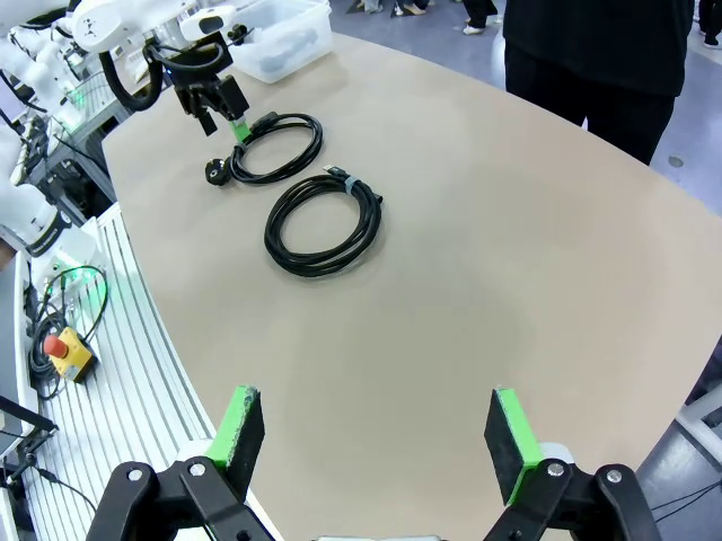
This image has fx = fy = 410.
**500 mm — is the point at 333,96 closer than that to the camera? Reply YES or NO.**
NO

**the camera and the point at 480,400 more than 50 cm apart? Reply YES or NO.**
NO

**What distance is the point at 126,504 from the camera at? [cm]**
7.1 cm

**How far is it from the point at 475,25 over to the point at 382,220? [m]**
2.724 m

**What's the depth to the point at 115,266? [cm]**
80.2 cm

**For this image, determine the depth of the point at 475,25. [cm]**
242.8 cm

